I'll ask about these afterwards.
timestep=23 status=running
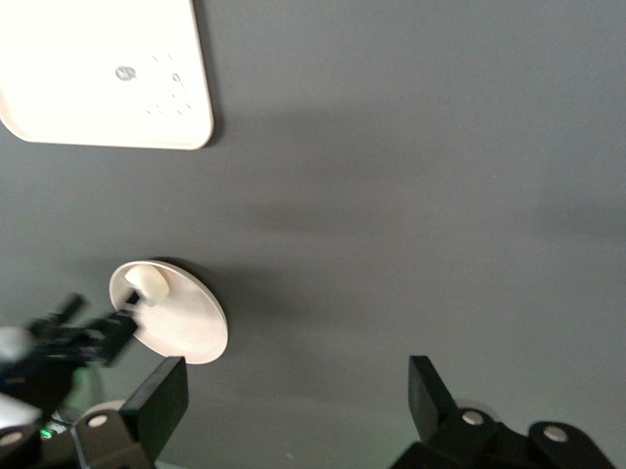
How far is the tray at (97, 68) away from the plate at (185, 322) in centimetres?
37.5 cm.
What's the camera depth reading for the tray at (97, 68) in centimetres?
41.7 cm.
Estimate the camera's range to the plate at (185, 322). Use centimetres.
60.1 cm.
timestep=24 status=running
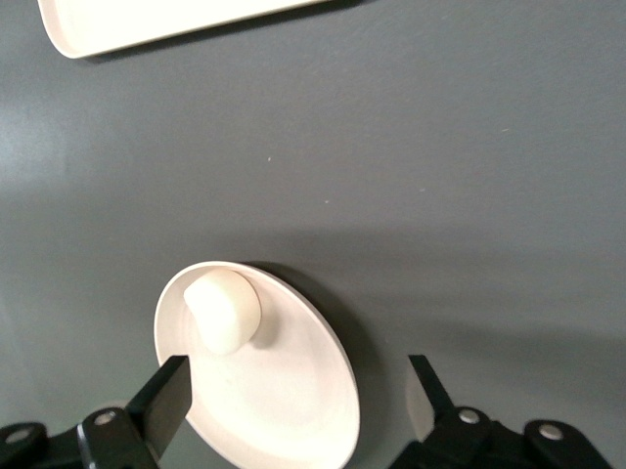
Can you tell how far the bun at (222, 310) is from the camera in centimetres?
28.2 cm.
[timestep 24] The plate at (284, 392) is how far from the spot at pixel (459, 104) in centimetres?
25.8 cm.
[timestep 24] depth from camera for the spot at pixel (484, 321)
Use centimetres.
23.2 cm.
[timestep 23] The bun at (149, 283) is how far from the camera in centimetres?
55.5 cm.
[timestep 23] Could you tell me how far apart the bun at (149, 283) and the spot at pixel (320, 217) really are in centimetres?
29.2 cm.
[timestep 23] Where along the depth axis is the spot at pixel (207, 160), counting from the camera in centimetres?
44.0 cm.
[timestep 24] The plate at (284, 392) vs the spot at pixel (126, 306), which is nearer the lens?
The plate at (284, 392).
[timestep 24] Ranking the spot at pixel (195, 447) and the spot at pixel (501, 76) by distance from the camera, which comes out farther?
The spot at pixel (195, 447).
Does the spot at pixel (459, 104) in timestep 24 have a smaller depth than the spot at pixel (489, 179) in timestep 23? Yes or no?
Yes.
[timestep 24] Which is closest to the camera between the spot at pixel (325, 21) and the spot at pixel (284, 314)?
The spot at pixel (325, 21).
